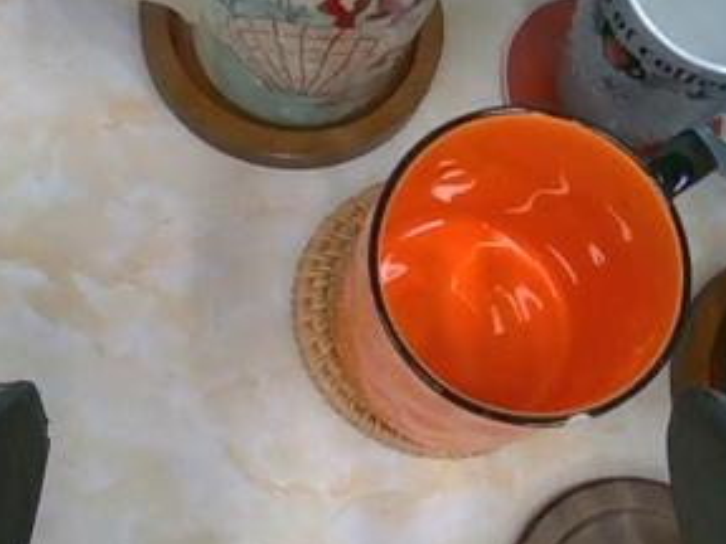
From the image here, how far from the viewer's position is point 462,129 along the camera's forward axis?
0.968 ft

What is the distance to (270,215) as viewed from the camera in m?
0.38

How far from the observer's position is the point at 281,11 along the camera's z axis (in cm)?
29.9

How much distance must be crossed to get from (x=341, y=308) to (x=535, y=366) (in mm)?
76

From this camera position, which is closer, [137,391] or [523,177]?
[523,177]

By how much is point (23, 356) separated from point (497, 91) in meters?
0.19

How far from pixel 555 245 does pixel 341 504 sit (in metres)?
0.11

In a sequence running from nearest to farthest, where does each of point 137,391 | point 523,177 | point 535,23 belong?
1. point 523,177
2. point 137,391
3. point 535,23

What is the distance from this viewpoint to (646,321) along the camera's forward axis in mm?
305

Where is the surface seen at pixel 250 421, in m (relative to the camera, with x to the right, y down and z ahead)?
(-0.037, 0.049, 0.358)

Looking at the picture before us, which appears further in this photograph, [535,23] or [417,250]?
[535,23]

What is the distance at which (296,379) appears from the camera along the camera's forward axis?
1.193 feet

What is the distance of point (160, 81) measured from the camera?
1.245 feet

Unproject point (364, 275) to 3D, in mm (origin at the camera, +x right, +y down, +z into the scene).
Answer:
(0, 1, 283)

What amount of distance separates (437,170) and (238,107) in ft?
0.32

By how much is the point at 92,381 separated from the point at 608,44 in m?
0.20

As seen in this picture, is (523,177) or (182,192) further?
(182,192)

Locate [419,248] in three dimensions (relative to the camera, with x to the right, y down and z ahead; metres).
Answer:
(0.019, -0.008, 0.368)

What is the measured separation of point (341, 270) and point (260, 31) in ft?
0.30

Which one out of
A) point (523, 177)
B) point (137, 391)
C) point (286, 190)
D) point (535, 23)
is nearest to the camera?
point (523, 177)

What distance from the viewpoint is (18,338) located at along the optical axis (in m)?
0.35

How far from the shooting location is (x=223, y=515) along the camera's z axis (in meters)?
0.35

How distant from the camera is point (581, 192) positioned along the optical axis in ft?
1.06
